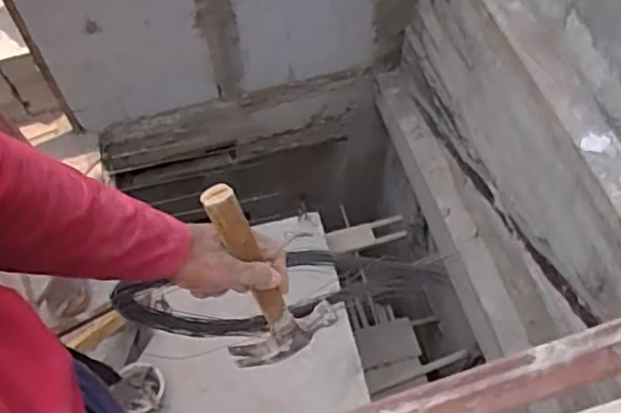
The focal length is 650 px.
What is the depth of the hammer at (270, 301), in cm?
66.2
